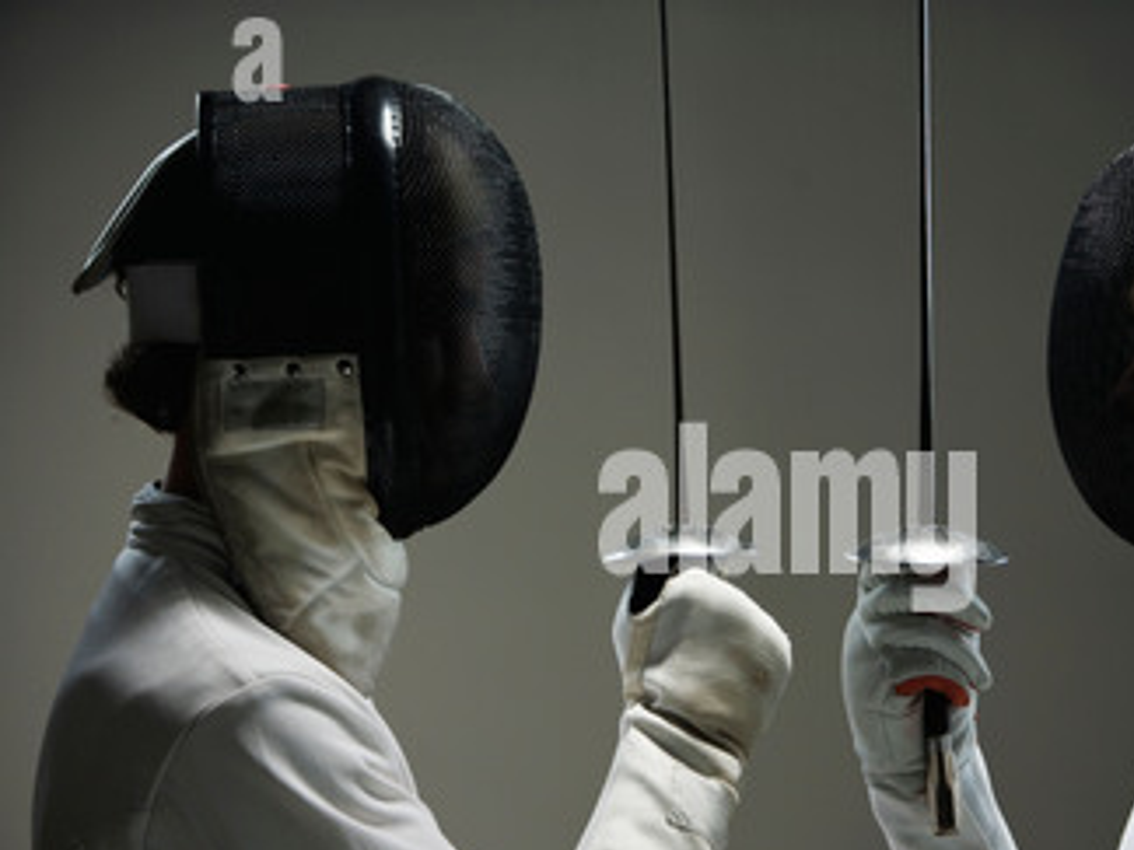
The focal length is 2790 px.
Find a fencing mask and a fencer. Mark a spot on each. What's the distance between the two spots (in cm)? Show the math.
Fencing mask: at (334, 330), depth ≈ 171.8 cm
Fencer: at (295, 610), depth ≈ 174.1 cm
Difference across the image ≈ 17.5 cm
Depth difference = 174.1 - 171.8 = 2.3 cm
Total distance = √(difference across the image² + depth difference²) = √(17.5² + 2.3²) = 17.7 cm
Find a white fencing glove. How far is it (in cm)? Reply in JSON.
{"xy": [680, 743], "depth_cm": 183.9}
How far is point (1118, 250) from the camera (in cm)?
176.1
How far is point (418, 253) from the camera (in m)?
1.735
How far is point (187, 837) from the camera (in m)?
1.640
